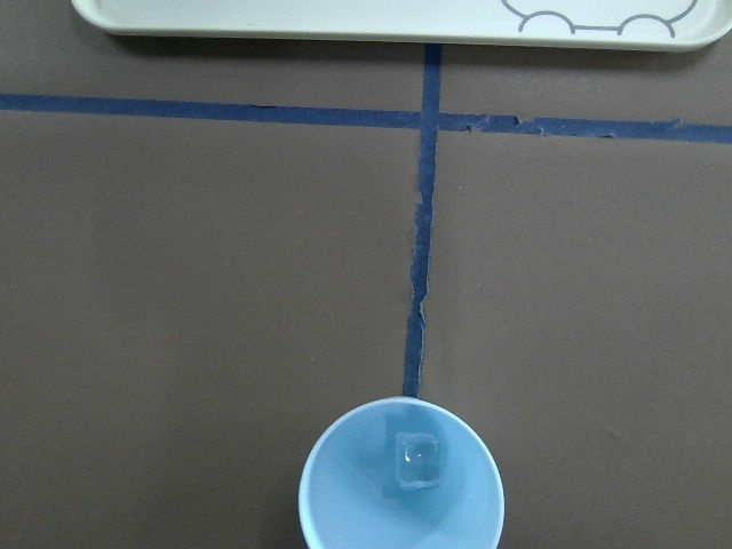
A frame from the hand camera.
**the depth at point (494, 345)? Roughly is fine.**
around 28 cm

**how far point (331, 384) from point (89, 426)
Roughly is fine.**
around 14 cm

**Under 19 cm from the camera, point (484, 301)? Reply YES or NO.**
NO

